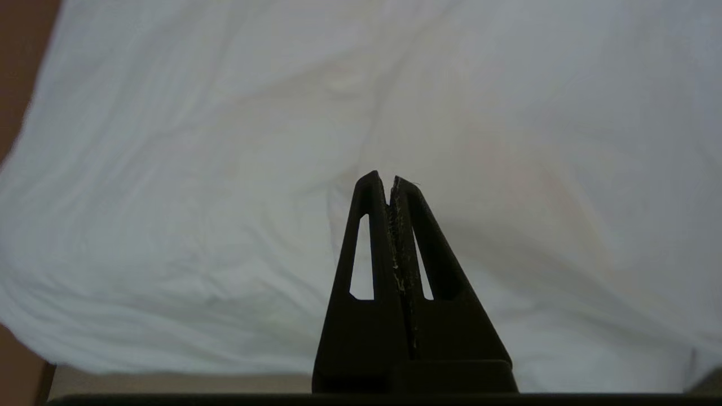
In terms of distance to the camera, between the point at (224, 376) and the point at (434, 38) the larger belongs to the point at (224, 376).
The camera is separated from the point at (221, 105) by 0.60 metres.
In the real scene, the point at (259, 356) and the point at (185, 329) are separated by 0.13 metres, point to point.
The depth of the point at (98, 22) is 0.94 metres.
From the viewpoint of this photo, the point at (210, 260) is 0.54 metres away.
